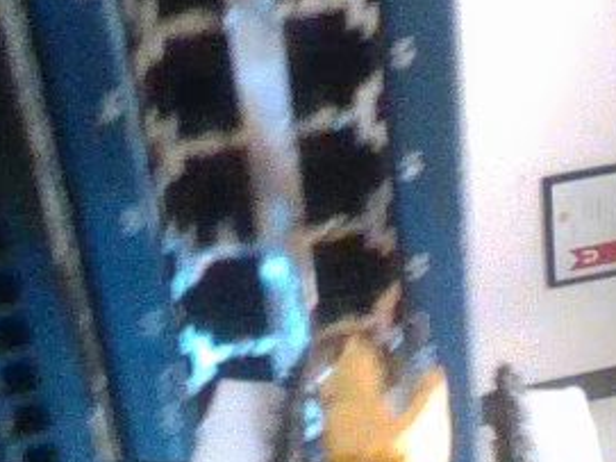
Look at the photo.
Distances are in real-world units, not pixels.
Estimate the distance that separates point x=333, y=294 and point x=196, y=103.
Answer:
about 3.0 centimeters
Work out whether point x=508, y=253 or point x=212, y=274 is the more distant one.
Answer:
point x=508, y=253
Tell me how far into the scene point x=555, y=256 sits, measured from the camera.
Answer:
about 436.6 centimeters
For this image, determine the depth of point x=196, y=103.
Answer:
about 14.4 centimeters
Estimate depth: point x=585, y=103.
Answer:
about 394.9 centimeters
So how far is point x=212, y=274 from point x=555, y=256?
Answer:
about 428.5 centimeters
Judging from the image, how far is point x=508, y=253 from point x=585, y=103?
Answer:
about 58.5 centimeters
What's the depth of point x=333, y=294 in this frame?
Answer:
about 16.1 centimeters
